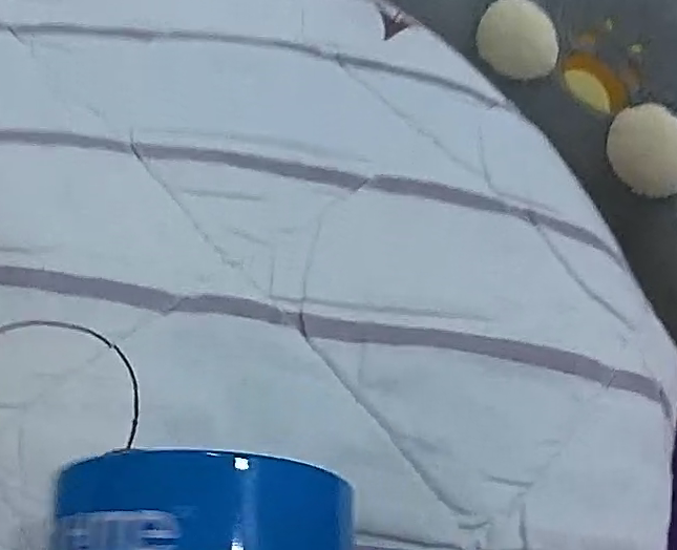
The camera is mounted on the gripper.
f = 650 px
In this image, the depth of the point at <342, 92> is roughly 0.253 meters.
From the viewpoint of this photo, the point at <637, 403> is 0.206 meters away.
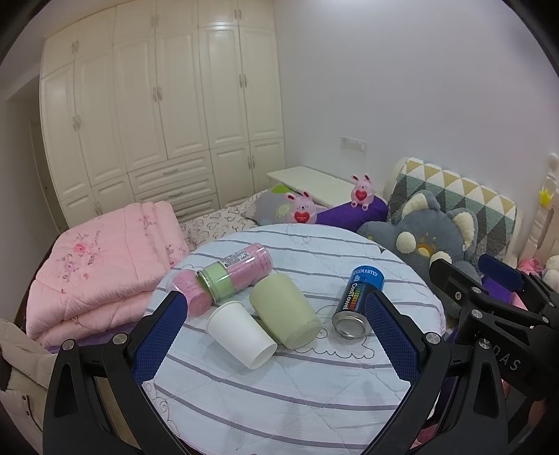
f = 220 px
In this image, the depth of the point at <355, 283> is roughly 0.320 meters.
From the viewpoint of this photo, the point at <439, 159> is 0.837 meters away.
